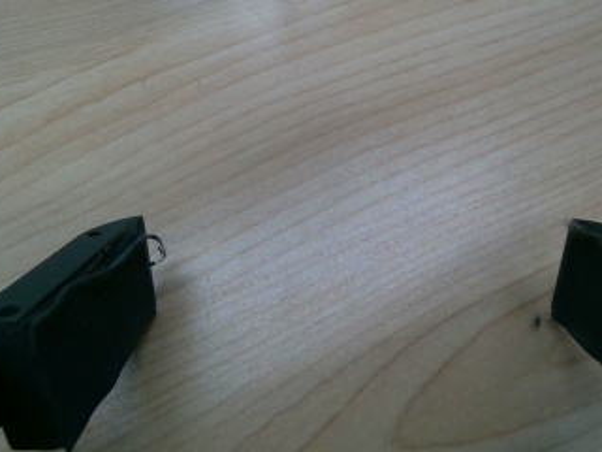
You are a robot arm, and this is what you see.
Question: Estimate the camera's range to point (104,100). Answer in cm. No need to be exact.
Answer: roughly 13 cm

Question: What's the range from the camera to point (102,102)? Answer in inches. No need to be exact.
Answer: roughly 5 in

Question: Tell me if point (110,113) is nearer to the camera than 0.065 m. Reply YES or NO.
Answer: NO

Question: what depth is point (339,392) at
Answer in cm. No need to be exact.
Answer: roughly 10 cm

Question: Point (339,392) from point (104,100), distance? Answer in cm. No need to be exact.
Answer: roughly 11 cm

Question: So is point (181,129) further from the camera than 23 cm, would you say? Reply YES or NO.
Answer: NO

